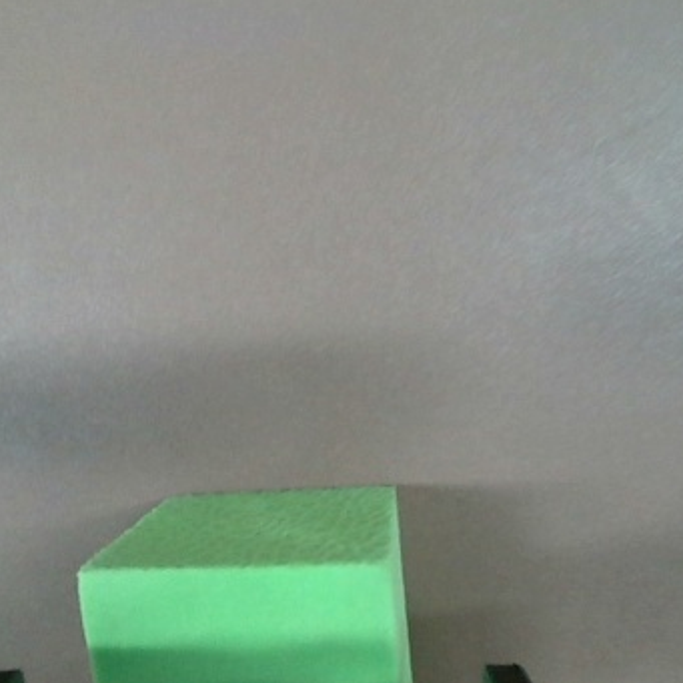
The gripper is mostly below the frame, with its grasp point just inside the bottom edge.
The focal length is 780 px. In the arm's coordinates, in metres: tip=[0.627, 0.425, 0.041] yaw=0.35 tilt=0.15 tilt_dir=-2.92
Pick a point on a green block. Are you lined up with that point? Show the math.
Green block: pixel (253, 669)
Going straight down, the gripper lands at: (258, 677)
Offset right in the image ≈ 0.005 m
Offset up in the image ≈ 0.014 m
Image right, in the arm's axes = (cos(yaw), sin(yaw)) = (cos(0.35), sin(0.35)) = (0.939, 0.343)
Image up, in the arm's axes = (-sin(yaw), cos(yaw)) = (-0.343, 0.939)
Move = offset right × image right + offset up × image up = 0.005 × (0.939, 0.343) + 0.014 × (-0.343, 0.939) = (0.000, 0.015) m
Goal = tip + move = (0.627, 0.425) + (0.000, 0.015) = (0.627, 0.440) m
Length of the move = √(0.000² + 0.015²) = 0.015 m
Lined up (within 0.02 m)? 0.015 < 0.02, so yes
